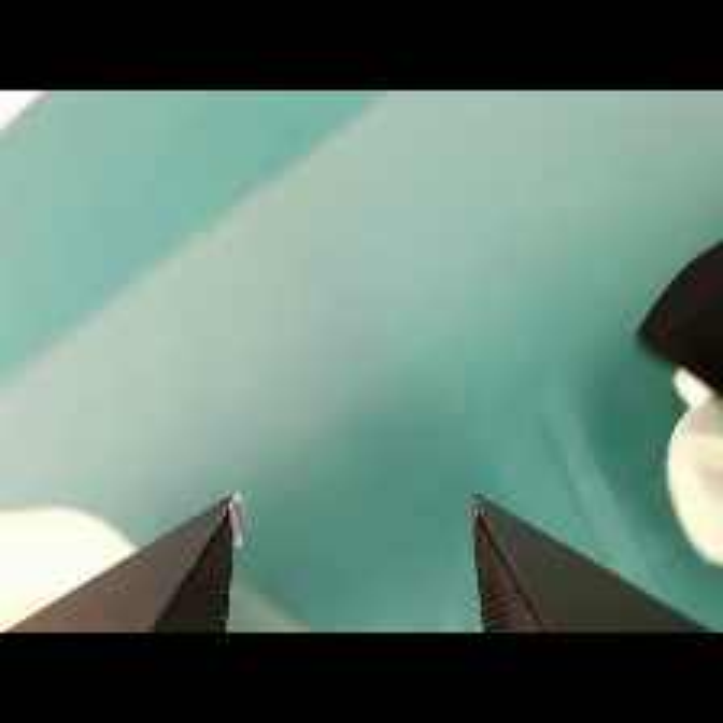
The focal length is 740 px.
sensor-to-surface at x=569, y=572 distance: 0.122 meters.
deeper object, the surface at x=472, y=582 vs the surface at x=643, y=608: The surface at x=472, y=582.
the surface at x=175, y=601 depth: 0.126 meters.
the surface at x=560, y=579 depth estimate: 0.120 meters.
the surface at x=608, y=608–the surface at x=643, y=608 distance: 0.005 meters.
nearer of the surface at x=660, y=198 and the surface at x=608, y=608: The surface at x=608, y=608.
